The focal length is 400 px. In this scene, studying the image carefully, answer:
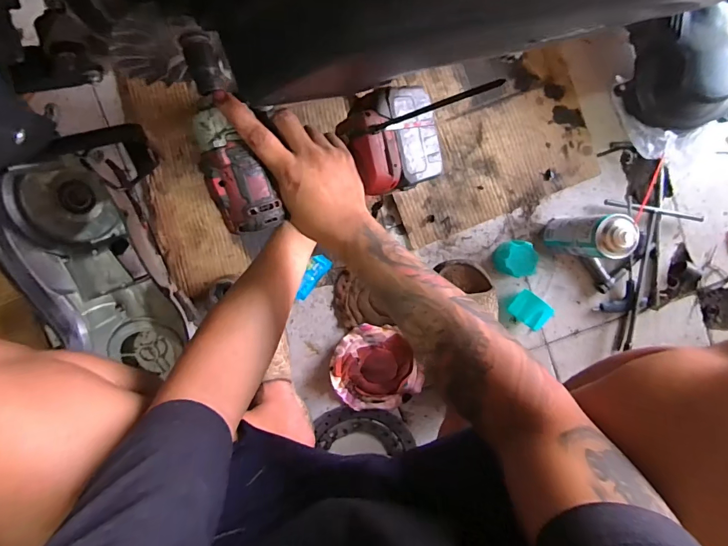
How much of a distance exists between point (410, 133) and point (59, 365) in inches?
16.34

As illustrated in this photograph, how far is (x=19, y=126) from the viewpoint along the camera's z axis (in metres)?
0.329

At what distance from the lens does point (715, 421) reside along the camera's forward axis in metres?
0.268

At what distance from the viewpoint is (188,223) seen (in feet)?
2.265

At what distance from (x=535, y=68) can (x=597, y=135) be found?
0.163 m

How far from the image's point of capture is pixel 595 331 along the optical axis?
75.2cm

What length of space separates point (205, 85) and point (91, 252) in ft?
1.320

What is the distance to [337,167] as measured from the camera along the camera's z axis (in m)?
0.386

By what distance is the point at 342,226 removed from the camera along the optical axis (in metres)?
0.389

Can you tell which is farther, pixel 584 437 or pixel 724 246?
pixel 724 246

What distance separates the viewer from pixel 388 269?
0.378 m

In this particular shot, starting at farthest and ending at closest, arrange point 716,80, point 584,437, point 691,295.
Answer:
point 691,295 → point 716,80 → point 584,437

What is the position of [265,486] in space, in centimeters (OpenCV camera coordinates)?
(-10.1, 21.9, 41.3)

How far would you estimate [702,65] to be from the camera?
0.599m

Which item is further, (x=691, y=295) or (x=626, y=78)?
(x=691, y=295)

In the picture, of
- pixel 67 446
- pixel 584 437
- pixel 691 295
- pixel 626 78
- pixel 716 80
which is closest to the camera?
pixel 584 437

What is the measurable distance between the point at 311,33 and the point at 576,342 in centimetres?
71.3

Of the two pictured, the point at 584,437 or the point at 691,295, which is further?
the point at 691,295

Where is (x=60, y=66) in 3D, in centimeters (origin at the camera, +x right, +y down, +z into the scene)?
(-32.6, -22.1, 43.3)

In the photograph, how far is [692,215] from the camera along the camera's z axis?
2.398ft

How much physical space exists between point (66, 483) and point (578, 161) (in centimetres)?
81.5

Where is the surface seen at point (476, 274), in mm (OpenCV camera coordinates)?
(186, 2, 669)

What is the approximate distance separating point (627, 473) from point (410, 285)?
208 mm
